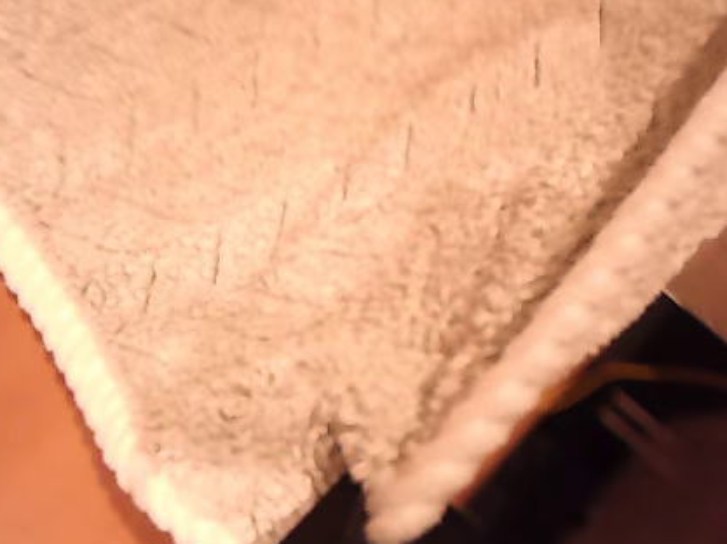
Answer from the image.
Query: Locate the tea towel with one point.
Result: (309, 182)
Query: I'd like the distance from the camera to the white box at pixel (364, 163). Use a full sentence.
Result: I can't tell, because I don't see any white box.
